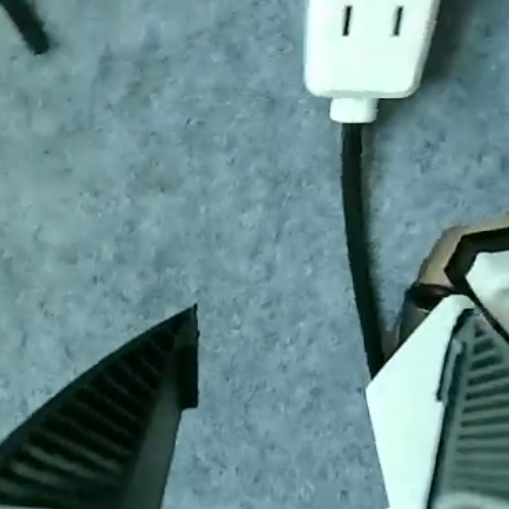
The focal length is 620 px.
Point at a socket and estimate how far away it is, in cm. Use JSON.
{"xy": [378, 8], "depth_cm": 13.8}
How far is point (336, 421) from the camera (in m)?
0.214
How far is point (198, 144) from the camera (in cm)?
17.9
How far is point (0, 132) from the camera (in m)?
0.182
